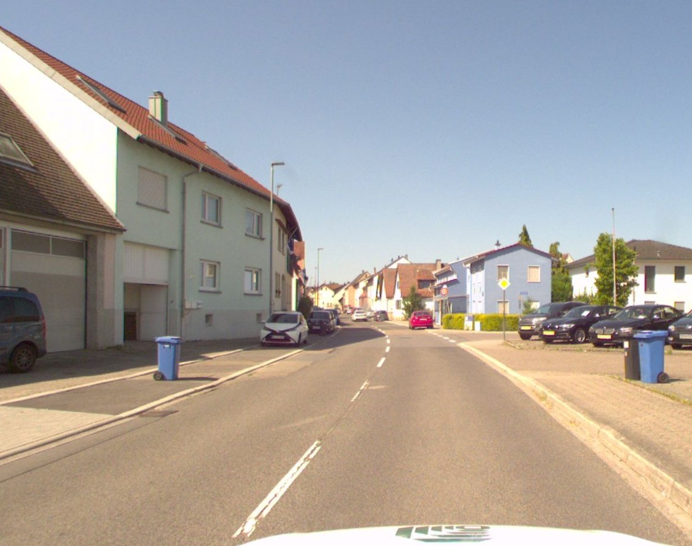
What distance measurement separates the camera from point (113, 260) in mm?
20297

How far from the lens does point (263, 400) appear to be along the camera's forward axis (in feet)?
33.4

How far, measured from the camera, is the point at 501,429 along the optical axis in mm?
6856

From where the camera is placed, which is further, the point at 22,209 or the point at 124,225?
the point at 124,225

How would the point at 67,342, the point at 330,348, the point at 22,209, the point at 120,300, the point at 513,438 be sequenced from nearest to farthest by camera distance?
1. the point at 513,438
2. the point at 22,209
3. the point at 67,342
4. the point at 120,300
5. the point at 330,348

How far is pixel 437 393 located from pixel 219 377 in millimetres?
6057

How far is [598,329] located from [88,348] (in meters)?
16.3

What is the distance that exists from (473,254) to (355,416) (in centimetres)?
4814

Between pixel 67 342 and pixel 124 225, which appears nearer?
pixel 67 342

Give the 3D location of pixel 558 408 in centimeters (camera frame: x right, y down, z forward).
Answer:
(315, 197, 802)

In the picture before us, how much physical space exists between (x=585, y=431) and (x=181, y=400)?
23.3 feet

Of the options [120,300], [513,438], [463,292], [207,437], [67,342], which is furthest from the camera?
[463,292]

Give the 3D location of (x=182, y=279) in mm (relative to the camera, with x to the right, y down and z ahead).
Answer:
(-6130, 305, 23858)

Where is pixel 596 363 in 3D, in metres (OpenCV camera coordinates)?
(6.37, 2.26, 13.71)

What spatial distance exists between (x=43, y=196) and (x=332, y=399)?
39.9 ft

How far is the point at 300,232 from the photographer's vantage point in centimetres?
4351

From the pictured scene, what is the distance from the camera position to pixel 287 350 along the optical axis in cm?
2249

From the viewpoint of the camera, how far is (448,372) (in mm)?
13316

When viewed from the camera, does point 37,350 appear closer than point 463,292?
Yes

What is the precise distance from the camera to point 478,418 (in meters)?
7.68

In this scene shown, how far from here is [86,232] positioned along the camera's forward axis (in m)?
19.1

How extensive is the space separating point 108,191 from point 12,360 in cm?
824

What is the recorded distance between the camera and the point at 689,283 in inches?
1714
